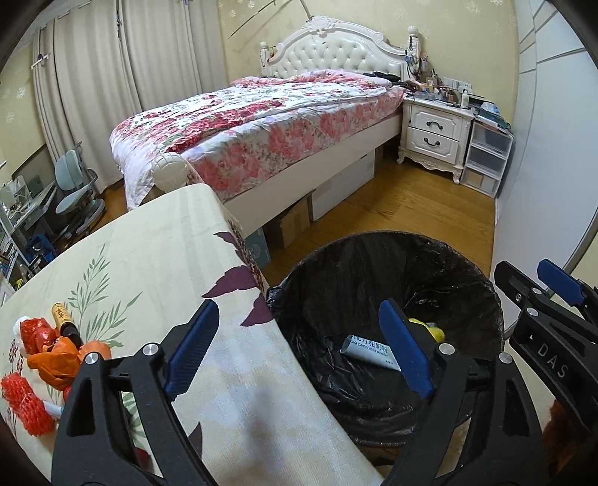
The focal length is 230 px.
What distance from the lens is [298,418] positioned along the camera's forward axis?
0.109 m

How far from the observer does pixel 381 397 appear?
0.651ft

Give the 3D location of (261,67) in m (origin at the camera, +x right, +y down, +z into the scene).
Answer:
(-0.497, -2.229, 2.310)

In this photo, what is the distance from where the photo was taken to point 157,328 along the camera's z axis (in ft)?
0.497

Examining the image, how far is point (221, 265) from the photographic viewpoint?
200 mm

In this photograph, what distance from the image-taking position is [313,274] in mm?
285

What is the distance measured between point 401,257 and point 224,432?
0.978ft

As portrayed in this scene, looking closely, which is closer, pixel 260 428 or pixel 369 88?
pixel 260 428

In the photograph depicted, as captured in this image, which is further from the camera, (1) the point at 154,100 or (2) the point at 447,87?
(1) the point at 154,100

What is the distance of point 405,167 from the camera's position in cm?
160.1

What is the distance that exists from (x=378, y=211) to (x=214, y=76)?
2.782 meters

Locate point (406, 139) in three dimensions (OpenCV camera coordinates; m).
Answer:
(0.797, -0.768, 1.482)

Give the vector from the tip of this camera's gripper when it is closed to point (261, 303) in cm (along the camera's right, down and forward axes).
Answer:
(-3.0, 1.3, 4.2)

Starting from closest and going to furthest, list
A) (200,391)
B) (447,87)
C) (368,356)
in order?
(200,391)
(368,356)
(447,87)

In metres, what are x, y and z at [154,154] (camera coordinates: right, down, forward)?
(-0.392, -0.234, 0.501)

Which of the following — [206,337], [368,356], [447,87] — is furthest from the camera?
[447,87]

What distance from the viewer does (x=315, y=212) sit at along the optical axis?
3.866 ft

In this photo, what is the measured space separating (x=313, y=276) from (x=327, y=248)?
40 mm

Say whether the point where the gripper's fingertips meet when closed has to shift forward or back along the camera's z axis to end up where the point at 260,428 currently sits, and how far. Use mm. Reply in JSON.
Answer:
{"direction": "back", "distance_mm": 28}

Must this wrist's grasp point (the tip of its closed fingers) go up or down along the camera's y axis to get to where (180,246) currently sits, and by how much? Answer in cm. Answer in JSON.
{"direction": "up", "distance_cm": 2.9}

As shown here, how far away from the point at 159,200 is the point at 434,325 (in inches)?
17.93

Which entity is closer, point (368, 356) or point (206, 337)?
point (206, 337)

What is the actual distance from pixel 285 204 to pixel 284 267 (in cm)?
27.9

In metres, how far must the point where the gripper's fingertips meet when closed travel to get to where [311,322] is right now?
0.167

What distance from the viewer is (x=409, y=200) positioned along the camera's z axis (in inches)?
50.86

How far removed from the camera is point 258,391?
122 mm

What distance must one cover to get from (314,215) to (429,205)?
730mm
